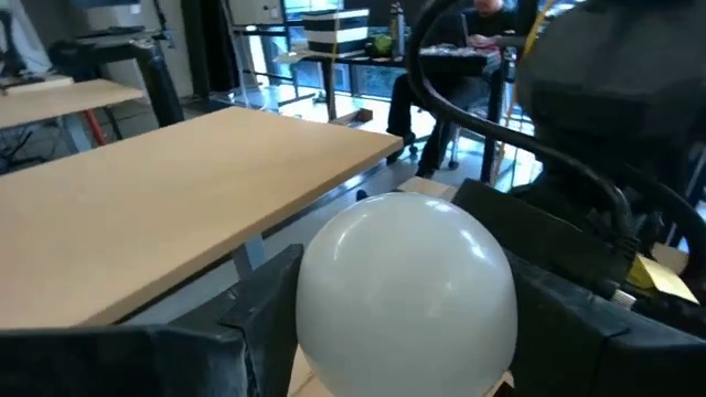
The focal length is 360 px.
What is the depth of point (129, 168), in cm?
82.4
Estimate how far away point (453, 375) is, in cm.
7.8
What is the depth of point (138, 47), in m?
1.839
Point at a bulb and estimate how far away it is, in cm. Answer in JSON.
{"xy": [408, 304], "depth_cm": 7.6}
